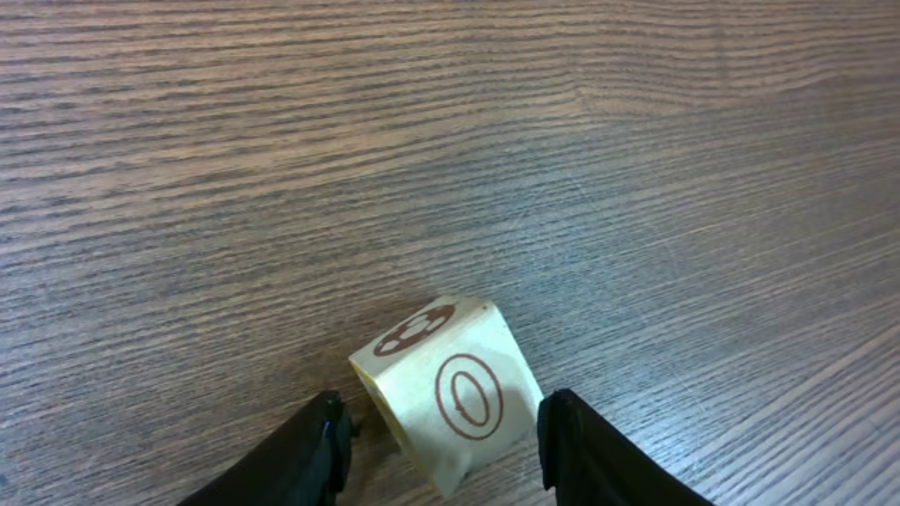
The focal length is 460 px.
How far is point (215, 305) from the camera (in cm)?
10.3
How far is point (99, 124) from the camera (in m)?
0.096
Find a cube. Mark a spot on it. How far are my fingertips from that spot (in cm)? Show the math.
Where the fingertips would meet: pixel (445, 415), depth ≈ 9.5 cm
Cube: pixel (442, 370), depth ≈ 9.0 cm
Ahead = object depth - fingertip depth = 9.0 - 9.5 = -0.5 cm
Right of the fingertips ≈ -0.1 cm
Down from the fingertips ≈ -1.1 cm
Straight-line distance = sqrt(ahead^2 + right^2 + down^2) = sqrt((-0.5)^2 + (-0.1)^2 + (-1.1)^2) = 1.2 cm
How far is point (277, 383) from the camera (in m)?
0.108
